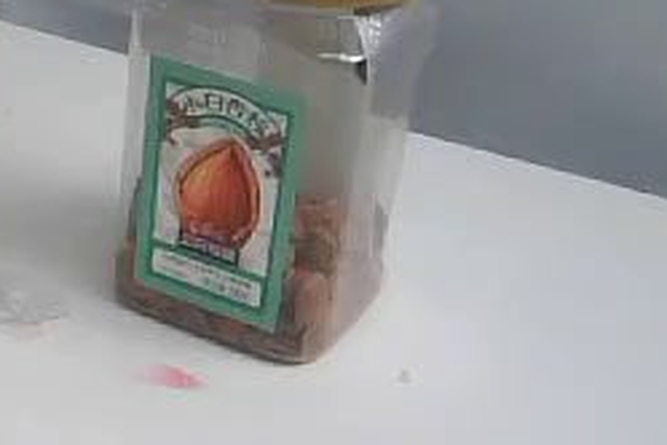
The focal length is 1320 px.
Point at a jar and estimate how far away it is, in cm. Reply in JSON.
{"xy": [285, 28], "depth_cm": 44.7}
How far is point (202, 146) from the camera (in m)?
0.475
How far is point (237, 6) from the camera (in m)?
0.448
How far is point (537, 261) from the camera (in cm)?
60.7
